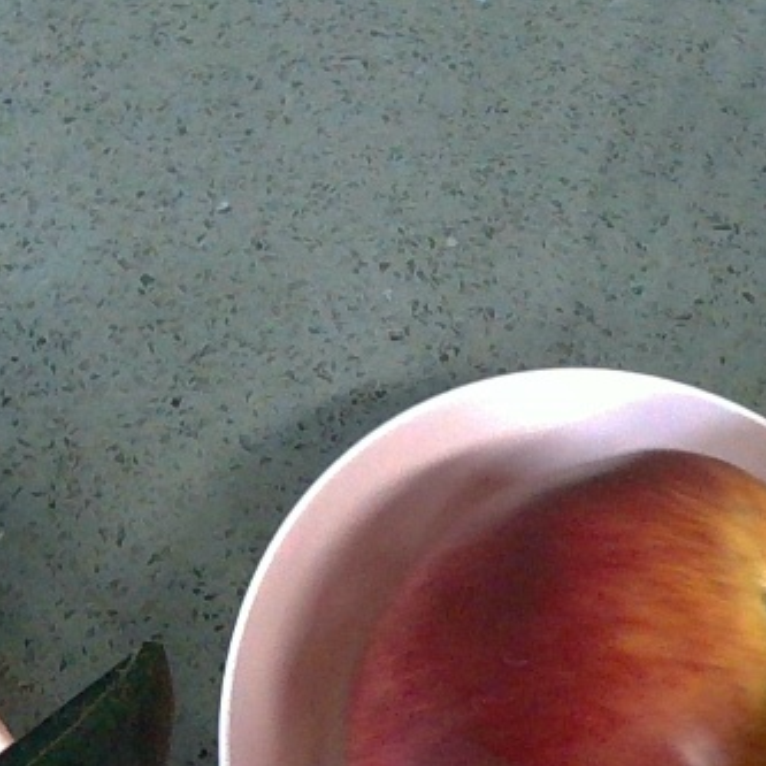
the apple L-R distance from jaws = right by 1.2 centimetres
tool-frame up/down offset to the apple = down by 1.0 centimetres
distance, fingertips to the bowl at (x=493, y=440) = 7.9 centimetres
